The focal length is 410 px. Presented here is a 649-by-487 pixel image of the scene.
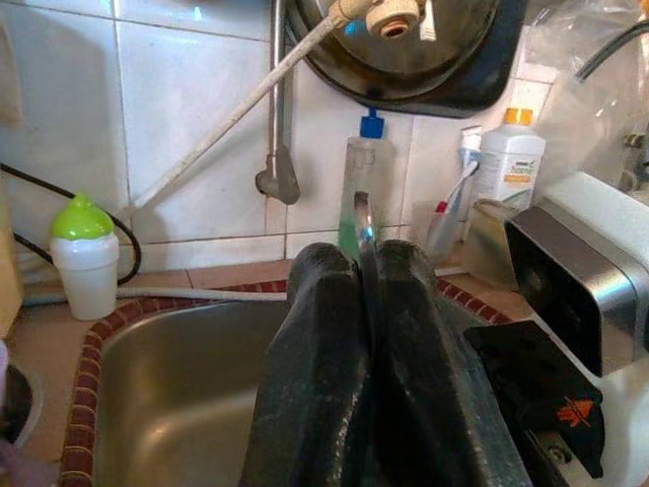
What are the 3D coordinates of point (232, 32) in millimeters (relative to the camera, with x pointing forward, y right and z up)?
(458, -105, 237)

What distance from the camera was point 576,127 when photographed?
66.0cm

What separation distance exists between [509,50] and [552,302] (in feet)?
1.80

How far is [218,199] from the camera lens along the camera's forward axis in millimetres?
507

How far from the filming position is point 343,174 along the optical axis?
576 mm

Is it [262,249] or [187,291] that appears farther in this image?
[262,249]

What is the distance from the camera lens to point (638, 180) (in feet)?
2.49

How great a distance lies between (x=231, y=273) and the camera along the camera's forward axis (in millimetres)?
513

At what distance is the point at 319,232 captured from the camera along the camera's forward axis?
587 millimetres

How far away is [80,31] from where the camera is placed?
399 millimetres

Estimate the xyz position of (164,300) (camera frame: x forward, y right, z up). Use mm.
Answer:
(437, -173, -62)

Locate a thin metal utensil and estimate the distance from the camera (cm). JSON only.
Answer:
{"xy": [363, 228], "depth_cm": 9.1}

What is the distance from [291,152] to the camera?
1.746 ft

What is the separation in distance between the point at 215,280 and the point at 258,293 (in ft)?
0.20

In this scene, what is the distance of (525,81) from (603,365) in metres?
0.65

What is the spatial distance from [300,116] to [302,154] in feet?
0.16

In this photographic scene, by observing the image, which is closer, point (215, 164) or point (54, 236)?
point (54, 236)

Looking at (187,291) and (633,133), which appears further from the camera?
(633,133)
